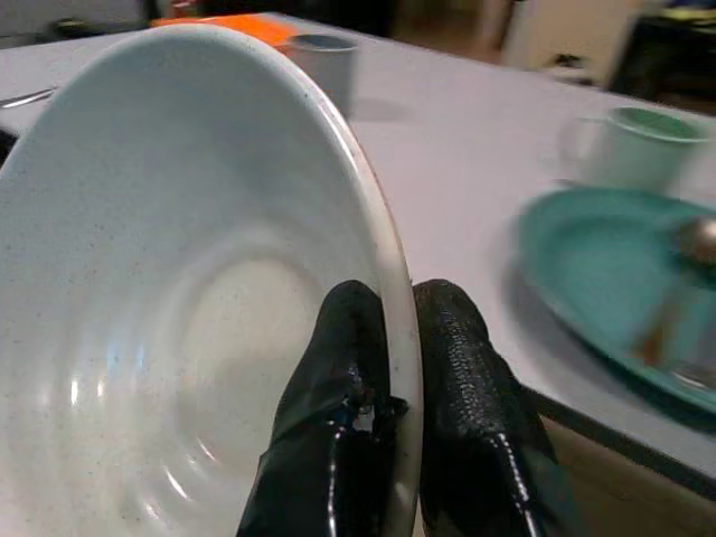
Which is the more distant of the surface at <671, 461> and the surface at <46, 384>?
surface at <671, 461>
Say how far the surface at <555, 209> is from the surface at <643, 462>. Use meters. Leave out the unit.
0.198
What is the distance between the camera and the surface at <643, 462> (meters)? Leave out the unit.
0.236
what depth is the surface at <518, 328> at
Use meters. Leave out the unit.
0.288
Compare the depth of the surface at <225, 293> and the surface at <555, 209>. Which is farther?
surface at <555, 209>
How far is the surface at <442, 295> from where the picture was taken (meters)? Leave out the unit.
0.078
